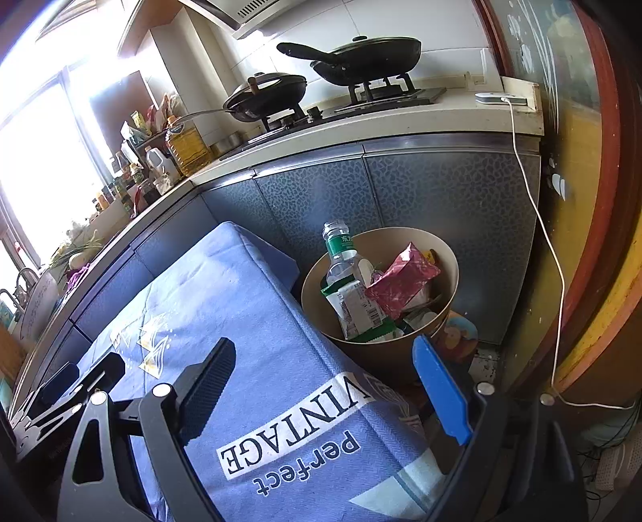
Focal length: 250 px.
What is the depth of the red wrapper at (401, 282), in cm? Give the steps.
Real size ≈ 7.7 cm
Endpoints: (380, 305), (425, 257)
Apparent size = √((425 - 380)² + (305 - 257)²) = 66 px
Depth = focal length × real size / apparent size = 250 × 7.7 / 66 = 29.2 cm
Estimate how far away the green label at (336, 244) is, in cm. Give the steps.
Real size ≈ 3.6 cm
Endpoints: (328, 247), (351, 240)
Apparent size = √((351 - 328)² + (247 - 240)²) = 24 px
Depth = focal length × real size / apparent size = 250 × 3.6 / 24 = 37.5 cm
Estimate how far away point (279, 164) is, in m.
0.604
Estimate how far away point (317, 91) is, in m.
0.868
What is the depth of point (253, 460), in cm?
16.6
